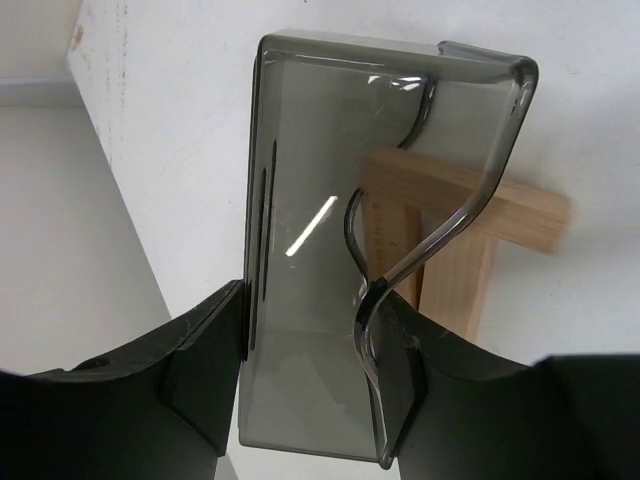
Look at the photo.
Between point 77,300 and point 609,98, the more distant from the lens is point 77,300.
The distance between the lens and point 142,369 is 6.6 centimeters.
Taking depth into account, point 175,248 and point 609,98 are 35.3 centimeters apart.
